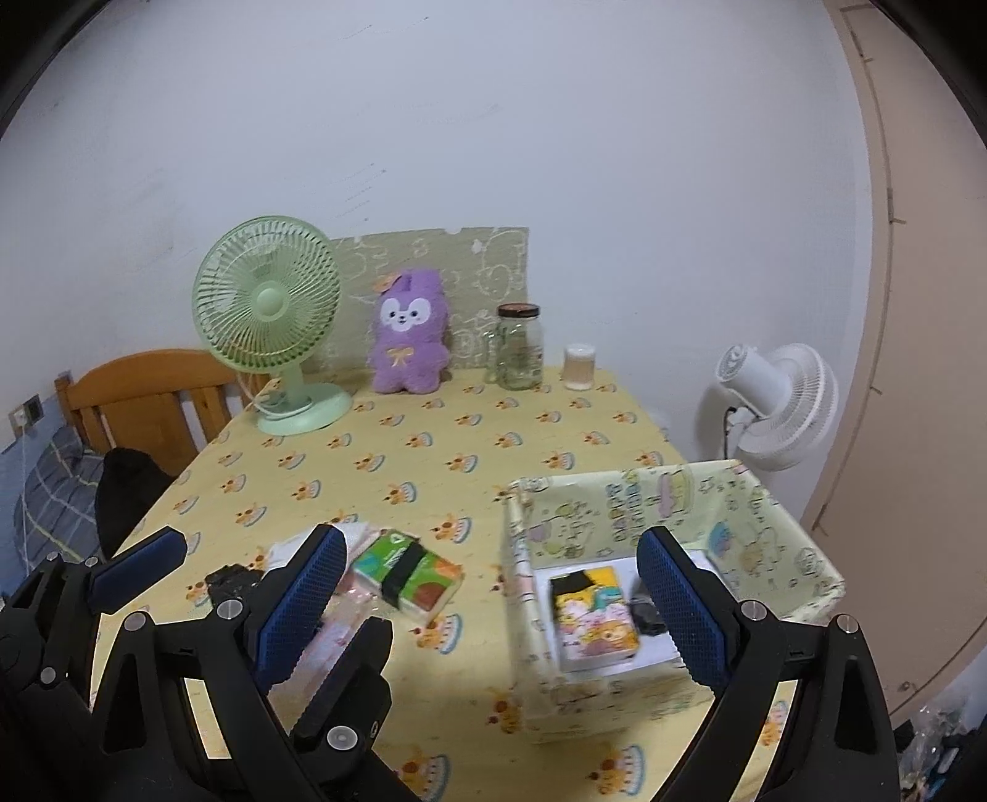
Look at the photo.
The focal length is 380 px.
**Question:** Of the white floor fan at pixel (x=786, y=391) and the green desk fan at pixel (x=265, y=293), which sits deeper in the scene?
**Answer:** The white floor fan

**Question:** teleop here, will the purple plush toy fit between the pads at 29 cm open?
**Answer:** Yes

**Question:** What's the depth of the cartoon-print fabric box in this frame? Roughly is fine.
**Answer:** About 27 cm

